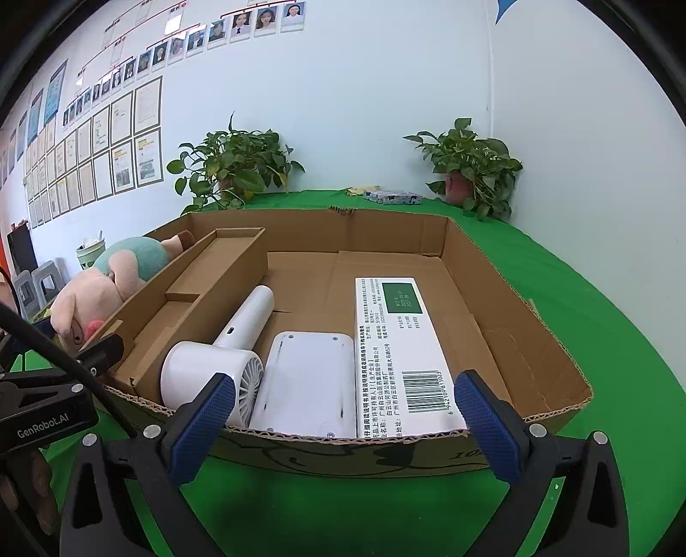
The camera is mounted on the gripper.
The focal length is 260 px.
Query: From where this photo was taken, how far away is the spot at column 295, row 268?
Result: approximately 0.398 m
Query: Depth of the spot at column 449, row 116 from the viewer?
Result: approximately 0.940 m
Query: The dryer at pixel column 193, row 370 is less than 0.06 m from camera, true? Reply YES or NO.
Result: NO
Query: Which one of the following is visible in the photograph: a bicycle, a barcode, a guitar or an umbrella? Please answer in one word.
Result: Barcode
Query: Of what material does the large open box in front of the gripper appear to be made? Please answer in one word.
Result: Cardboard
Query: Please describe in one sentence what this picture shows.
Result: A robotic gripper is positioned before an open box on a green surface, which holds a white hair dryer, a flat white object and a white carton with printed text, while potted plants, a plush toy and a wall of framed documents and portraits appear behind it.
